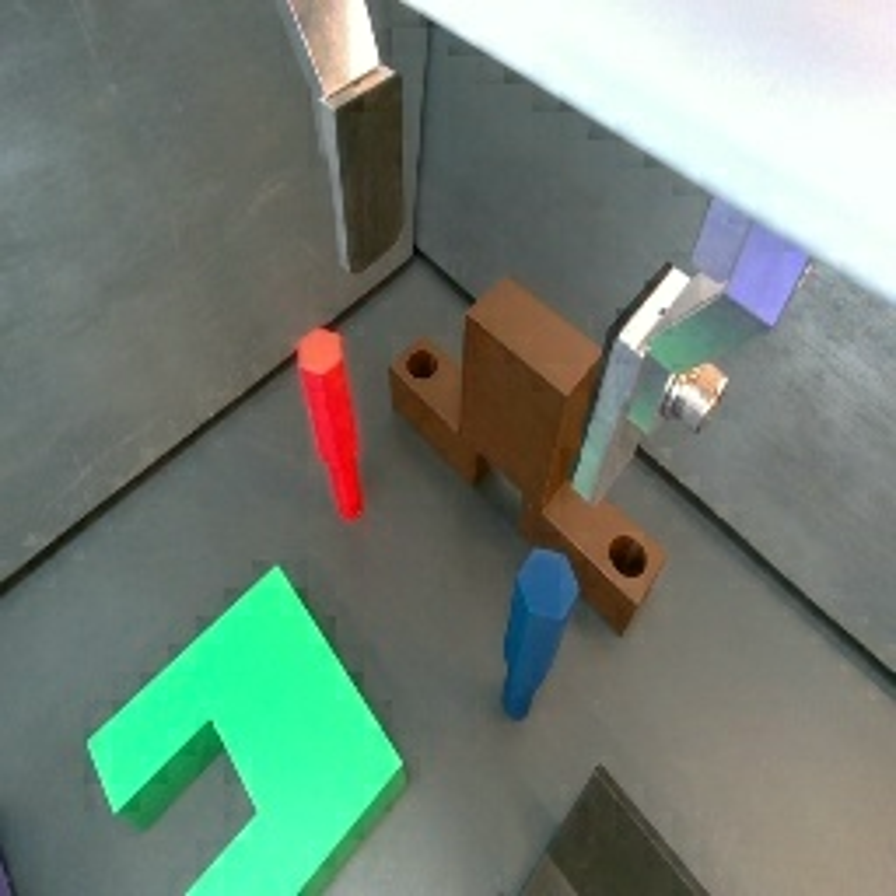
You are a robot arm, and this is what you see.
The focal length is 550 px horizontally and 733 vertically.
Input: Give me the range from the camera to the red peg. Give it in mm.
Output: 249 mm from the camera.
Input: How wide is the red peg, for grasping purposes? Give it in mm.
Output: Just about 20 mm.
